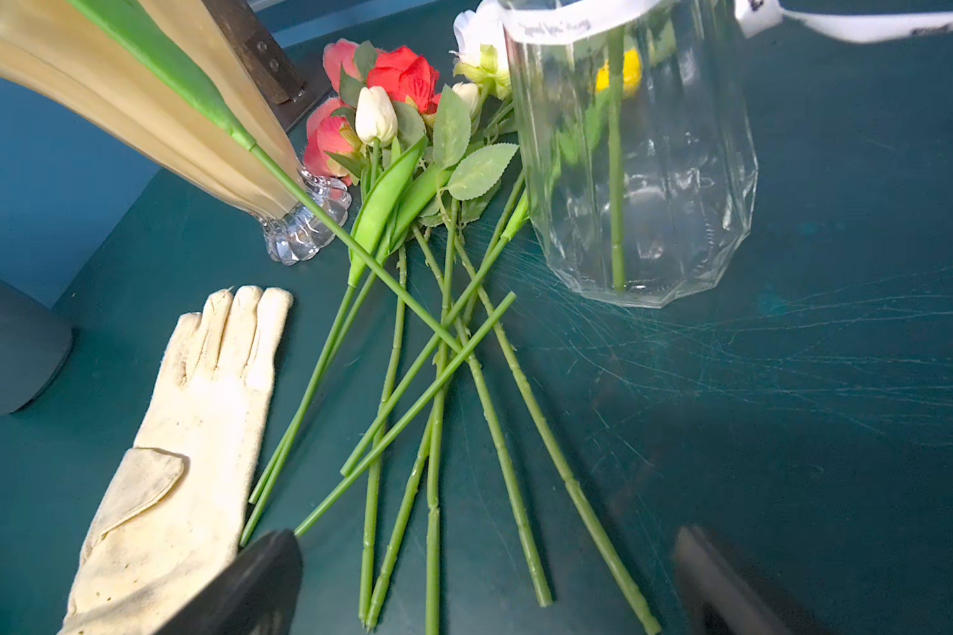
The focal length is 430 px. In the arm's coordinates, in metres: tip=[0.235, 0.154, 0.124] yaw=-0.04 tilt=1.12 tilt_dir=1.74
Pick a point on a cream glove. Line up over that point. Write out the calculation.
Cream glove: at (185, 452)
Going straight down, the gripper lands at: (586, 603)
Gap right in the picture ≈ -0.286 m
Gap up in the picture ≈ 0.093 m
Picture right, in the arm's axes = (cos(yaw), sin(yaw)) = (cos(-0.04), sin(-0.04)) = (0.999, -0.040)
Picture up, in the arm's axes = (-sin(yaw), cos(yaw)) = (0.040, 0.999)
Move = gap right * picture right + gap up * picture up = -0.286 * (0.999, -0.040) + 0.093 * (0.040, 0.999) = (-0.282, 0.104) m
Target = tip + move = (0.235, 0.154) + (-0.282, 0.104) = (-0.047, 0.258) m
Length of the move = sqrt((-0.282)^2 + 0.104^2) = 0.301 m
Lined up already (within 0.02 m)? 0.301 >= 0.02, so no
